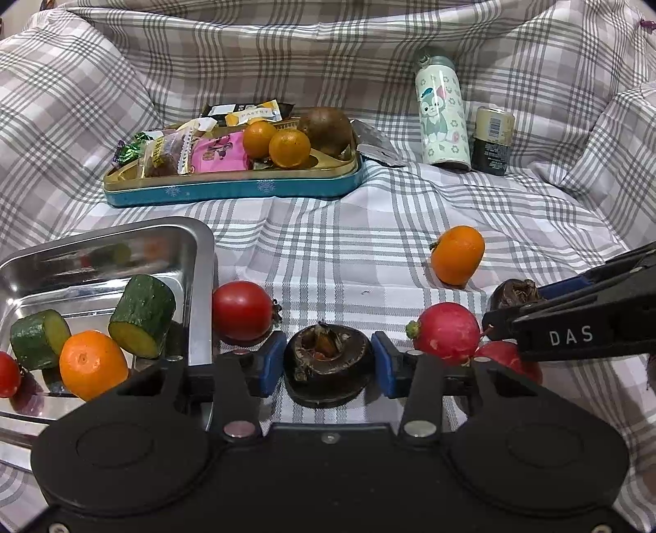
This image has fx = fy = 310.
Query: Is the separation between the spot at pixel [336, 103] and the camera under 800 mm?
Result: yes
Query: Is the separation between the small orange at [92, 365] and the camera under 240 mm?
Result: yes
Query: Is the separation between the spot at pixel [226, 259] and the camera under 310 mm?
Result: yes
Query: Is the separation between the tomato at [241, 311] and the camera under 300 mm?
Result: yes
Query: Is the separation between the spot at pixel [459, 70] and the camera under 200 mm?
Result: no
